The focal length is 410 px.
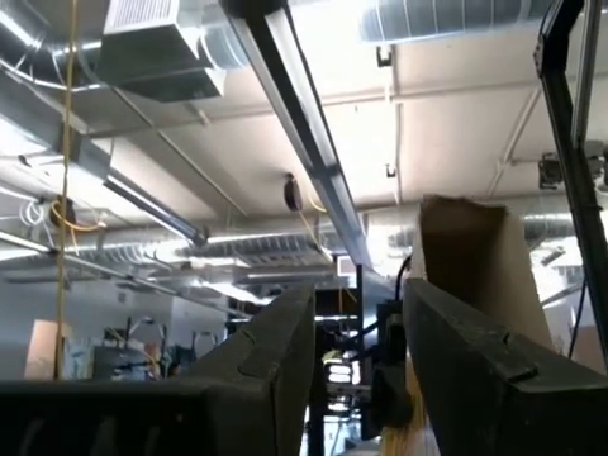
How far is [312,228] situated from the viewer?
4538 millimetres

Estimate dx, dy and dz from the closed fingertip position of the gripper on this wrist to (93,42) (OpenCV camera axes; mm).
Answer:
(-1065, -946, 1982)

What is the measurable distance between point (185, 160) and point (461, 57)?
8.030 feet

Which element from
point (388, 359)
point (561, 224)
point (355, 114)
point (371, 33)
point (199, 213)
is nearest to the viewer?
point (388, 359)

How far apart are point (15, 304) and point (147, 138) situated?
3.582 m

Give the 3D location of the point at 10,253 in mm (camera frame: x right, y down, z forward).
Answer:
(-3398, 301, 4892)

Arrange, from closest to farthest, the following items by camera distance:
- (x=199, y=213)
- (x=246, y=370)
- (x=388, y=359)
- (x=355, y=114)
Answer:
(x=246, y=370), (x=388, y=359), (x=355, y=114), (x=199, y=213)

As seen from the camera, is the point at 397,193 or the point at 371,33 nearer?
the point at 371,33

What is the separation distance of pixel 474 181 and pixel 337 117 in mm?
1629

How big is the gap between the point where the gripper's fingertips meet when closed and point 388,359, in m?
0.436

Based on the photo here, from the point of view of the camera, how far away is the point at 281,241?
471.8cm

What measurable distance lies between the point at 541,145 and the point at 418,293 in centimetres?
385.9

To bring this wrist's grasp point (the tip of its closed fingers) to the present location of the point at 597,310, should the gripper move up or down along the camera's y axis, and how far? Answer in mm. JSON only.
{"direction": "down", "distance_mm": 118}

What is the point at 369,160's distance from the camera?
3.680 m

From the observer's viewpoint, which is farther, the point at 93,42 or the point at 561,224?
the point at 561,224

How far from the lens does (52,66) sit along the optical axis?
2.333 meters

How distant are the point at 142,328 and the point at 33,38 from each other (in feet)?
12.596

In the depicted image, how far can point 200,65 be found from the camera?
201.2 centimetres

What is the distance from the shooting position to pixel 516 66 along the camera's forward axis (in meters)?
2.607

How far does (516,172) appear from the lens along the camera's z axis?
3734 millimetres

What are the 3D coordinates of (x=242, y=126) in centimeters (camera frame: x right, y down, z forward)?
(-48.5, -81.4, 330.6)

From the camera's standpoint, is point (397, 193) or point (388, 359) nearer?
point (388, 359)

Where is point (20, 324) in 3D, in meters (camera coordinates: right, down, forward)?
(-3.624, 1.243, 5.387)

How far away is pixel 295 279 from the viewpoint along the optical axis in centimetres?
548.5

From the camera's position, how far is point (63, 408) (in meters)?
0.035

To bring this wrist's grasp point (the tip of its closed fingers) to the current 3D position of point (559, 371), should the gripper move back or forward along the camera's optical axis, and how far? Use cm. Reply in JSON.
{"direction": "back", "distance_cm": 5.0}

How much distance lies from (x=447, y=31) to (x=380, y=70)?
0.906 m
